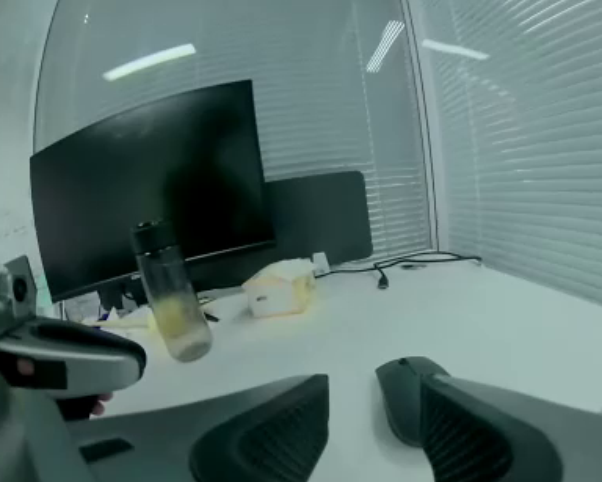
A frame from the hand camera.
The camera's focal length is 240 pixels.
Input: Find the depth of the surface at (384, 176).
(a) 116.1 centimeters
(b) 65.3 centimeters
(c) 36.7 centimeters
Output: b
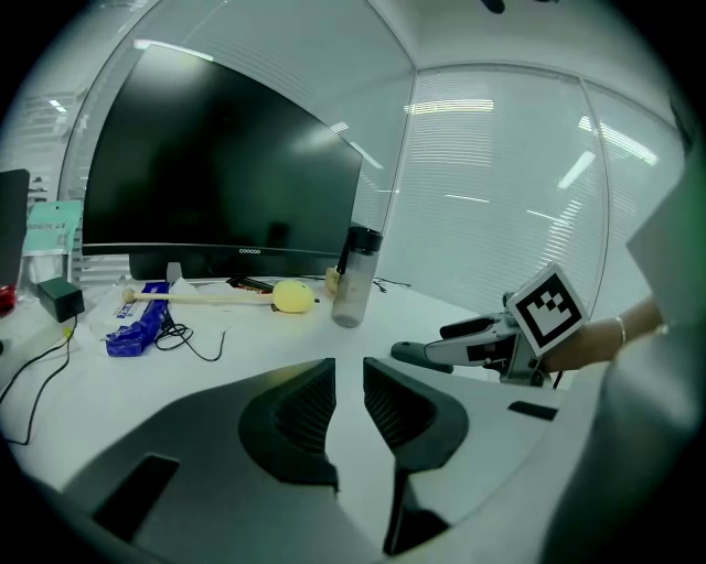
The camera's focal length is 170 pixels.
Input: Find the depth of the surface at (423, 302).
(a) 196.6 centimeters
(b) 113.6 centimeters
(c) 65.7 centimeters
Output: c
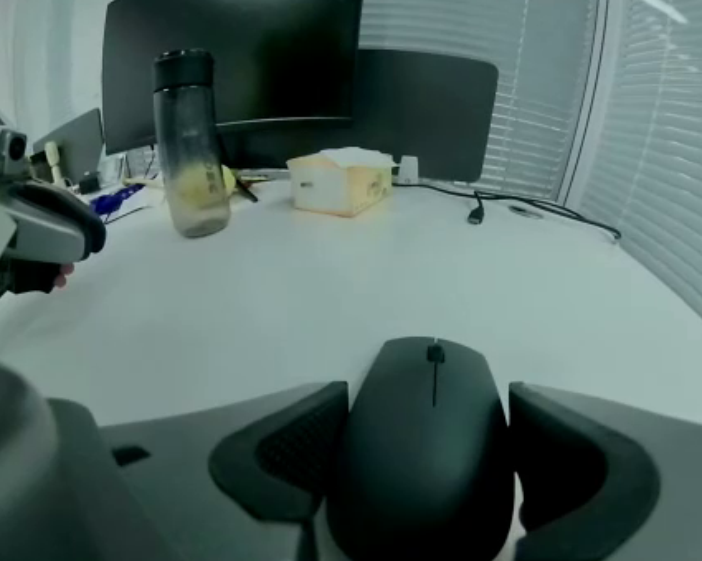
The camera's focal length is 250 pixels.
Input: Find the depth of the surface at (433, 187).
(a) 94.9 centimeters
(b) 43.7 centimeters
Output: b
